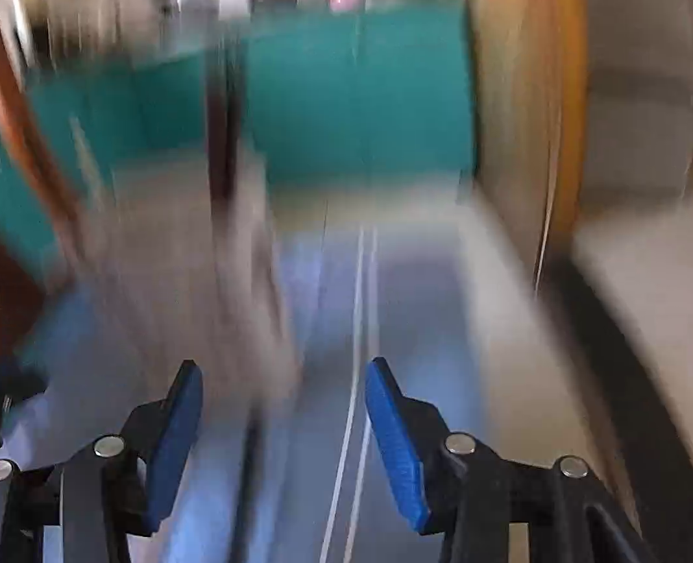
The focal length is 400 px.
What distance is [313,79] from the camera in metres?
1.25

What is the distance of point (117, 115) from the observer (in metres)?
1.15

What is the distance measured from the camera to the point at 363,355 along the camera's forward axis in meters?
0.31

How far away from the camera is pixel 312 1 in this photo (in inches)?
42.55

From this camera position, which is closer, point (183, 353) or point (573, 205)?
point (183, 353)

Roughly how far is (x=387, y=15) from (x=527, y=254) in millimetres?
877

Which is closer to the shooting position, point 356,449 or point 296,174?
point 356,449

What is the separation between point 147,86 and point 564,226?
1510 millimetres

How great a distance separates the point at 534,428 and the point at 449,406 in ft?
1.86

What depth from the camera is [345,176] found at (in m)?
1.48

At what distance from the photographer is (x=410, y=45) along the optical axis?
1.17 meters

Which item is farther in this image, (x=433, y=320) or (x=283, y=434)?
(x=433, y=320)

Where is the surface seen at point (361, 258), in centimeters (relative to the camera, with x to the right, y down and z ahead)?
(1.5, -2.3, 39.9)

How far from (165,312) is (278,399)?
3.96 inches

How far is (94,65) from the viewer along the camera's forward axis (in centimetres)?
98.9

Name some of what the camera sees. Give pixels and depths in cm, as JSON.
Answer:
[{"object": "dark stick", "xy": [243, 495], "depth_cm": 22.6}, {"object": "basket", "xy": [189, 262], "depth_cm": 20.5}]

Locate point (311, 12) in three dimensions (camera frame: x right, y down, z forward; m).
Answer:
(-0.084, -0.886, 1.104)

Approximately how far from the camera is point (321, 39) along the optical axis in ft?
3.81
